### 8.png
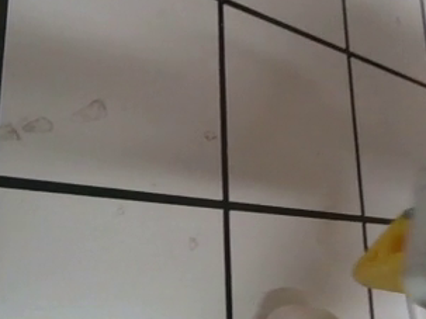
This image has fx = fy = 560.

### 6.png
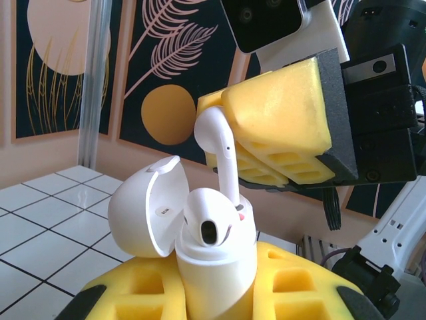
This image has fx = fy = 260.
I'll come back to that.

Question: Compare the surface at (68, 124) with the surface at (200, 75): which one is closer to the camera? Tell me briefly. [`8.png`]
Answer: Looks like the surface at (68, 124).

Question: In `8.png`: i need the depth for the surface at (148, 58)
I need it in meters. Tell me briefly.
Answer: 0.232 m or so.

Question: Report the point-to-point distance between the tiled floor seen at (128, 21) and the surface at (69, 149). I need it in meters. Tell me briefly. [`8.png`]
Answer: About 0.062 m apart.

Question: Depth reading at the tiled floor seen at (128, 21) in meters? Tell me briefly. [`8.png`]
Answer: Looks like 0.230 m.

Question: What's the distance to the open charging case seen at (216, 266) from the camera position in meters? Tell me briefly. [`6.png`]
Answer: Close to 0.059 m.

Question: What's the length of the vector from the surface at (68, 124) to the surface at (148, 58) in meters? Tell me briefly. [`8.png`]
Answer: It comes to 0.048 m.

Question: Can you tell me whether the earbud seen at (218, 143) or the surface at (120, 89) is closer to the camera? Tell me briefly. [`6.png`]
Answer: The earbud seen at (218, 143), it seems.

